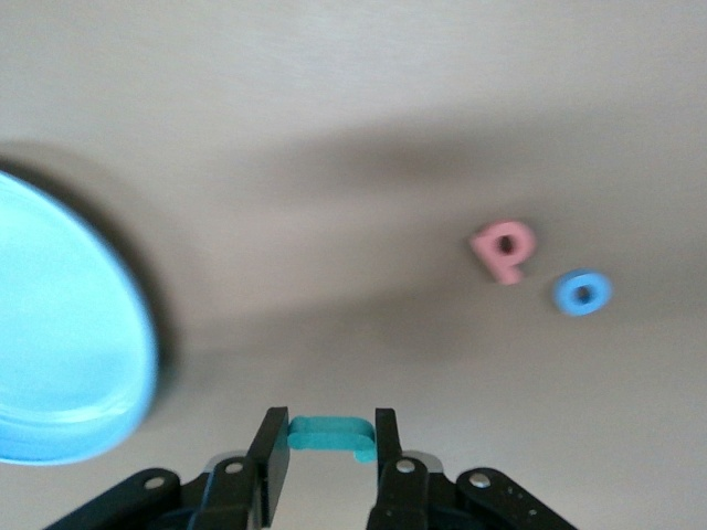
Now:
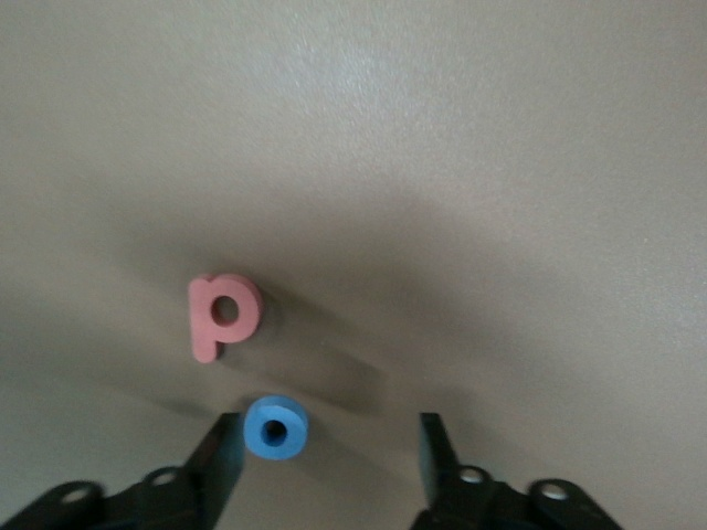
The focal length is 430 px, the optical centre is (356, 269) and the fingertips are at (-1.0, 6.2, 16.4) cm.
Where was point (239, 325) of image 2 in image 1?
[523, 248]
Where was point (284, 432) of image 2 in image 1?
[590, 292]
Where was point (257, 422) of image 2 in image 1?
[570, 294]
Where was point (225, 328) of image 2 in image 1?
[515, 253]
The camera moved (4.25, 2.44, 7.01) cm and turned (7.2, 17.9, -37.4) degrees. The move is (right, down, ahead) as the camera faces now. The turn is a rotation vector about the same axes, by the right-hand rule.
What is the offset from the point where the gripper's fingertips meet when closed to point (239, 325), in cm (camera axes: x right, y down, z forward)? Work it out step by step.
Same point in image 1: (523, 248)
Lens distortion: small
Corrected for the turn = (523, 248) rotated by (-7.2, -17.9, 37.4) degrees = (354, 358)
Disparity in x = 354 - 239 = 115 px
Pixels from centre = 354 - 356 = -2 px
Depth = (focal length * move right - pixels from centre * move ahead) / disparity = (430 * 4.25 - (-2) * 7.01) / 115 = (1827.5 - (-14.02)) / 115 = 1841.52 / 115 = 16.0 cm
Right of the camera = (x - centre x) * depth / focal length = (239 - 356) * 16.0 / 430 = -4.4 cm
Down from the camera = (y - centre y) * depth / focal length = (325 - 269) * 16.0 / 430 = 2.1 cm
From the fingertips = (right, down, depth) - fingertips = (-4.4, 2.1, 16.0) - (-1.0, 6.2, 16.4) = (-3.4, -4.1, -0.4) cm
Would the fingertips close on that exact spot? no
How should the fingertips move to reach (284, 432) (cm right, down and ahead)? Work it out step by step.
Same point in image 1: (590, 292)
Lens distortion: small
Corrected for the turn = (590, 292) rotated by (-7.2, -17.9, 37.4) degrees = (377, 427)
Disparity in x = 377 - 284 = 93 px
Pixels from centre = 377 - 356 = 21 px
Depth = (focal length * move right - pixels from centre * move ahead) / disparity = (430 * 4.25 - 21 * 7.01) / 93 = (1827.5 - 147.21) / 93 = 1680.29 / 93 = 18.1 cm
Right of the camera = (x - centre x) * depth / focal length = (284 - 356) * 18.1 / 430 = -3.0 cm
Down from the camera = (y - centre y) * depth / focal length = (432 - 269) * 18.1 / 430 = 6.9 cm
From the fingertips = (right, down, depth) - fingertips = (-3.0, 6.9, 18.1) - (-1.0, 6.2, 16.4) = (-2.0, 0.7, 1.7) cm
Would the fingertips close on that exact spot? no
